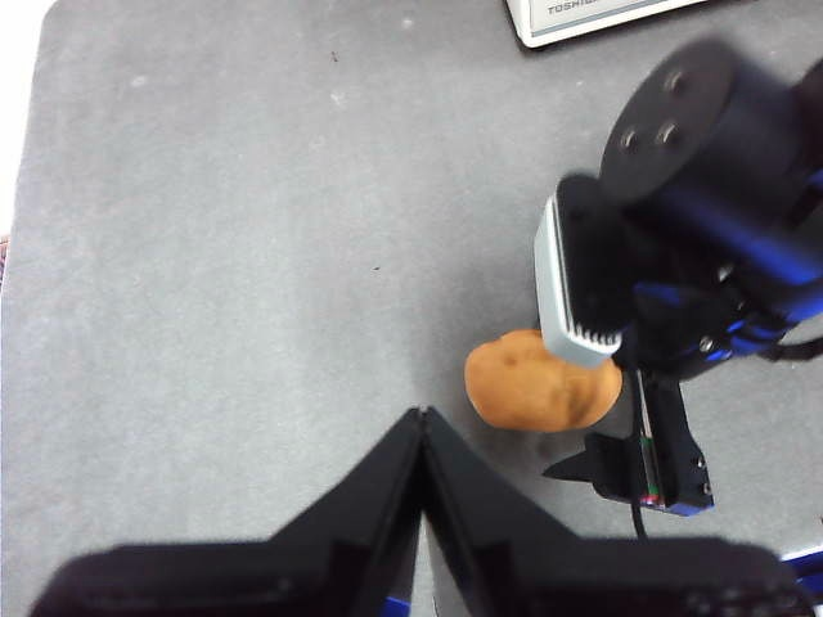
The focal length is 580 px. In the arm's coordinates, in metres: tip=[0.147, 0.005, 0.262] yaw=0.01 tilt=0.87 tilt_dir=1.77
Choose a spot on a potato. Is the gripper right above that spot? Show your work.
Potato: at (535, 378)
Going straight down, the gripper lands at: (521, 563)
Offset right in the image ≈ 0.020 m
Offset up in the image ≈ 0.096 m
Image right, in the arm's axes = (cos(yaw), sin(yaw)) = (cos(0.01), sin(0.01)) = (1.000, 0.010)
Image up, in the arm's axes = (-sin(yaw), cos(yaw)) = (-0.010, 1.000)
Move = offset right × image right + offset up × image up = 0.020 × (1.000, 0.010) + 0.096 × (-0.010, 1.000) = (0.019, 0.096) m
Target = tip + move = (0.147, 0.005) + (0.019, 0.096) = (0.166, 0.101) m
Distance to move = √(0.019² + 0.096²) = 0.098 m
Lined up (within 0.02 m)? 0.098 ≥ 0.02, so no
